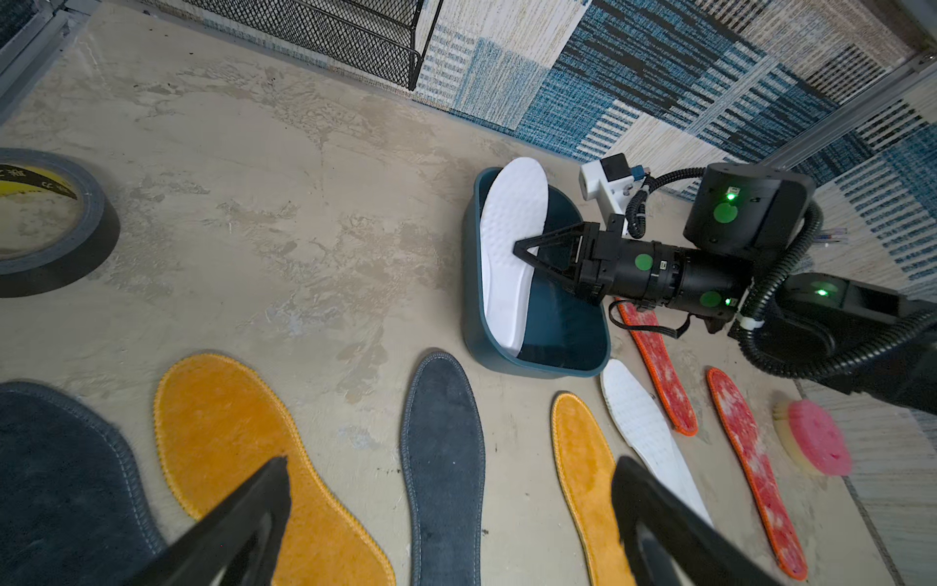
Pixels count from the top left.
<question>Under the rule 'ignore the white insole at [515, 204] unless it is the farther of it and the tape roll at [66, 259] from the lens', is the white insole at [515, 204] ignored?</question>
<answer>no</answer>
<question>With the photo rotated by two full turns, is the white insole at [515, 204] to the left or right of the tape roll at [66, 259]?</question>
<answer>right</answer>
<question>If you trim the photo inward from its right edge, which gets cut off first, the tape roll at [66, 259] or the white insole at [515, 204]?</question>
<answer>the white insole</answer>
